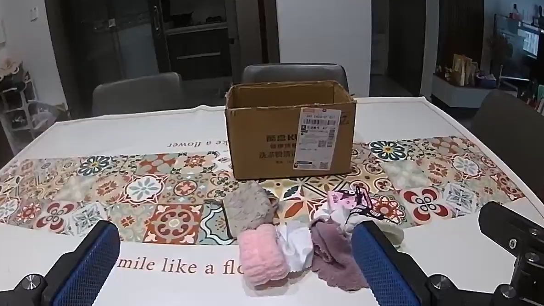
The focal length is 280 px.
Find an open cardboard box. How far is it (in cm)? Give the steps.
Location: (287, 129)
Edges: (228, 133), (354, 125)
Size in pixels = sqrt((354 - 228)^2 + (133 - 125)^2) = 126 px
Physical size ≈ 22.8 cm
Depth = focal length * physical size / size in pixels = 280 * 22.8 / 126 = 50.7 cm
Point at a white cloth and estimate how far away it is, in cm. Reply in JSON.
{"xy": [295, 246], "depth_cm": 35.8}
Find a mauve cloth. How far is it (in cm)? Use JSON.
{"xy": [334, 260], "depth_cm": 33.5}
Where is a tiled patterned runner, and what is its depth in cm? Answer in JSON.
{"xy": [146, 193], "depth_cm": 54.1}
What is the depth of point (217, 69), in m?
3.54
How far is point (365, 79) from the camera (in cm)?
163.4
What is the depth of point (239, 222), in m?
0.43
